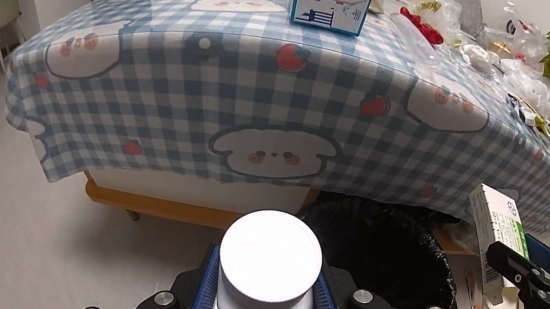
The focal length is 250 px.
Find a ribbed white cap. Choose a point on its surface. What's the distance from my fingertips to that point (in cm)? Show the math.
Where the fingertips would meet: pixel (261, 256), depth ≈ 13.1 cm
Ribbed white cap: pixel (269, 251), depth ≈ 8.8 cm
Ahead = object depth − fingertip depth = 8.8 − 13.1 = -4.3 cm
Right of the fingertips ≈ 0.3 cm
Down from the fingertips ≈ -1.3 cm
Distance = √(ahead² + right² + down²) = √((-4.3)² + 0.3² + (-1.3)²) = 4.5 cm
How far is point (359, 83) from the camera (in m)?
0.173
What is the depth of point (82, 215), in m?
0.538
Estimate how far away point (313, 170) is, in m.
0.264
